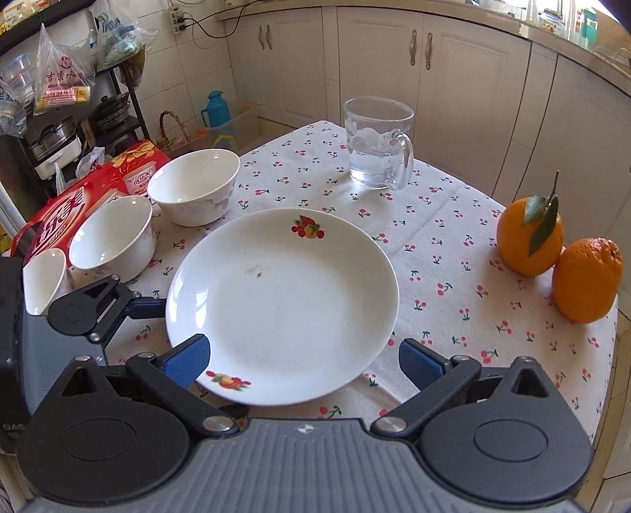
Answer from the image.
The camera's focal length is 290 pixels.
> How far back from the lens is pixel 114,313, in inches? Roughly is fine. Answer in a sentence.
The camera sees pixel 114,313 at a depth of 7 in.
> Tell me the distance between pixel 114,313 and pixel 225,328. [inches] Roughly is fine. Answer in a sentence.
The distance separating pixel 114,313 and pixel 225,328 is roughly 4 in.
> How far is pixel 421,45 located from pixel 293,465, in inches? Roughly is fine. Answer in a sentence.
The distance separating pixel 421,45 and pixel 293,465 is roughly 44 in.
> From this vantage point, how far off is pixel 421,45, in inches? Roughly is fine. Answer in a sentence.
In this image, the depth of pixel 421,45 is roughly 28 in.
